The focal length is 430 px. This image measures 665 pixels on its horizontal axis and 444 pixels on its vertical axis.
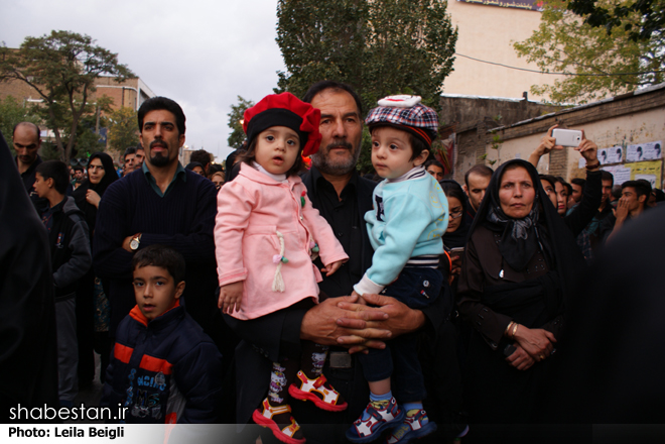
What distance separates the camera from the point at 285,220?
7.05ft

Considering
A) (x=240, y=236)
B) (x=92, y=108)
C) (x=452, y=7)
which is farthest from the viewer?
(x=92, y=108)

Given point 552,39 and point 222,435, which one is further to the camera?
point 552,39

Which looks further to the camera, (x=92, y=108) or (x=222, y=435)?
(x=92, y=108)

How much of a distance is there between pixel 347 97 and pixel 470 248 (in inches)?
53.0

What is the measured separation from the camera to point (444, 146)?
766 inches

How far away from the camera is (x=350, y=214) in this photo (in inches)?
99.6

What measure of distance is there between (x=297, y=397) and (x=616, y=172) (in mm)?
11274

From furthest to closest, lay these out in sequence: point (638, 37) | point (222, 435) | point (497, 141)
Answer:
point (497, 141), point (638, 37), point (222, 435)

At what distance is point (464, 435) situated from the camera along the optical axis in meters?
2.72

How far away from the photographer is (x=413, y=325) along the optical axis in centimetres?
214

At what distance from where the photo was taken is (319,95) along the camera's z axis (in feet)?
8.93

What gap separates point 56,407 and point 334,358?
1186 millimetres

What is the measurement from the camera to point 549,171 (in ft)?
43.7

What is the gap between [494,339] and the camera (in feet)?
8.93

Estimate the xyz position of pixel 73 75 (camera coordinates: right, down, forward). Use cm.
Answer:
(-2186, -1235, 3606)

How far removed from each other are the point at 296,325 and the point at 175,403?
1.10m

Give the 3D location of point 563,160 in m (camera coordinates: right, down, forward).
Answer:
(6.76, -1.78, 12.52)

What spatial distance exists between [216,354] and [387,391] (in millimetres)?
1069

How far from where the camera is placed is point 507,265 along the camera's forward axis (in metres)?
2.87

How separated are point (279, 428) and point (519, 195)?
212 cm

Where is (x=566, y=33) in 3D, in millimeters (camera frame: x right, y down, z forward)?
(11825, -9485, 21609)

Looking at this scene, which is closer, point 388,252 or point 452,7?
point 388,252
